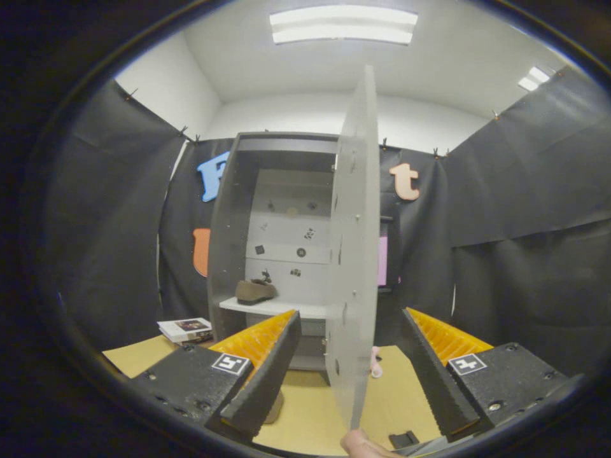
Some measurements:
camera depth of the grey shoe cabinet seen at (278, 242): 87.9 cm.
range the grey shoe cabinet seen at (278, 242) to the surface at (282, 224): 9.0 cm.
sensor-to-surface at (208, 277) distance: 58.1 cm.
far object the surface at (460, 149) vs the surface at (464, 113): The surface at (464, 113).
